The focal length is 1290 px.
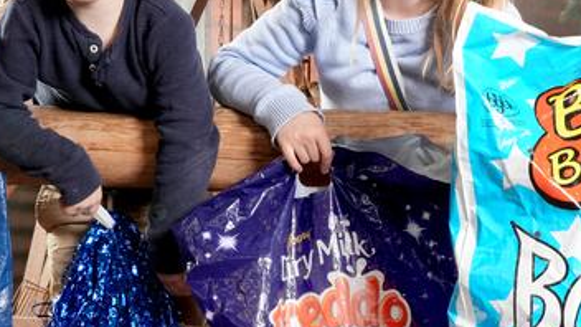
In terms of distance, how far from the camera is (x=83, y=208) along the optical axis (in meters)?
1.61

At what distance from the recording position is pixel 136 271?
1642mm

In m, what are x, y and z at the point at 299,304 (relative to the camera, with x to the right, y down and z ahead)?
(0.01, 0.17, 1.54)

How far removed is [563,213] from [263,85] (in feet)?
1.49

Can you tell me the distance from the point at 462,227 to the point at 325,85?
45cm

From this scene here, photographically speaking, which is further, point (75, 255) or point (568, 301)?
point (75, 255)

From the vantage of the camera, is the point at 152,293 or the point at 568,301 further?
the point at 152,293

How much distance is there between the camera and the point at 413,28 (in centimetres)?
175

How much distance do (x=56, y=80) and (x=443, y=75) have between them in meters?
0.51

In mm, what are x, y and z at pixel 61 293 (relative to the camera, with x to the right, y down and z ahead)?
(-290, 165, 1643)

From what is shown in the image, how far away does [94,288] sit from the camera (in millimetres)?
1626

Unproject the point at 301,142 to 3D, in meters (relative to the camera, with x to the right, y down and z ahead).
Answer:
(0.01, -0.02, 1.55)

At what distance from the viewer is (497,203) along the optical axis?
1413 mm

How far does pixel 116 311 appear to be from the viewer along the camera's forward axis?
162cm

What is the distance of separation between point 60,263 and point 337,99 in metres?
0.45

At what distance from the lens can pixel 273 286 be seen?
154 centimetres

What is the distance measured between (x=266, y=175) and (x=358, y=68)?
27 centimetres

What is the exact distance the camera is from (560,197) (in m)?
1.39

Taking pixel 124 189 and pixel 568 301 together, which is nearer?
pixel 568 301

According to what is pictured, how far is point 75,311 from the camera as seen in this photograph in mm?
1627

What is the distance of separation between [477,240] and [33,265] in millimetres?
1755
